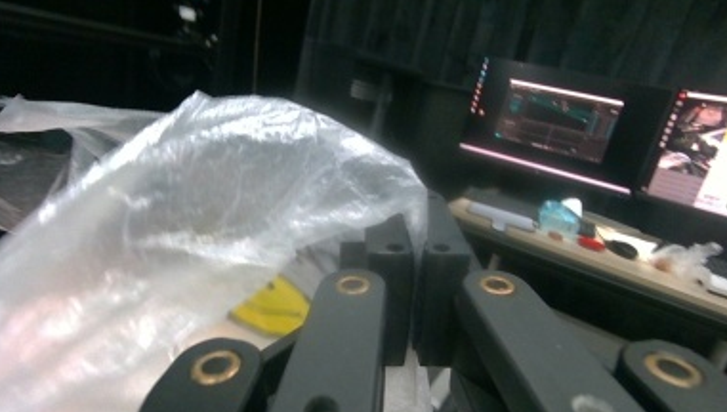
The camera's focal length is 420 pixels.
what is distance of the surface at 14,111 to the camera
0.253 m.
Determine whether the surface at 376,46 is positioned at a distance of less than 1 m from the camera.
No.
